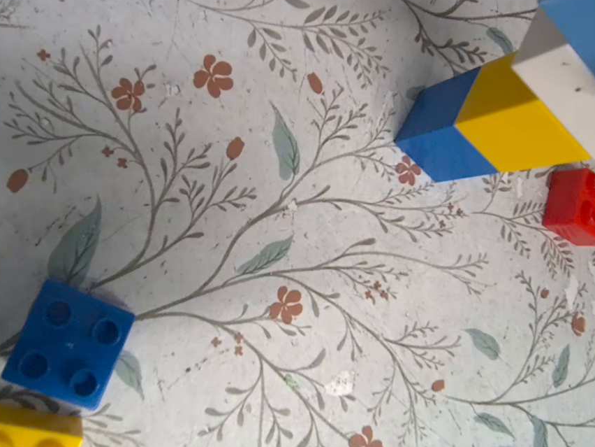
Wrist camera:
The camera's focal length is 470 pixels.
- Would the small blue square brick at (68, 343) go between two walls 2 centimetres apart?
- no
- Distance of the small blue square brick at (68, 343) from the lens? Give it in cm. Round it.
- Looks like 15 centimetres.
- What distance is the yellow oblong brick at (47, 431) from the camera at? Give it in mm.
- 150 millimetres.
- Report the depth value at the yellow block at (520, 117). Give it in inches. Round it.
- I'd estimate 7 inches.
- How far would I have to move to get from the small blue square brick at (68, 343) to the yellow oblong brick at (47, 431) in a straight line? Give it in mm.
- It's about 27 millimetres.
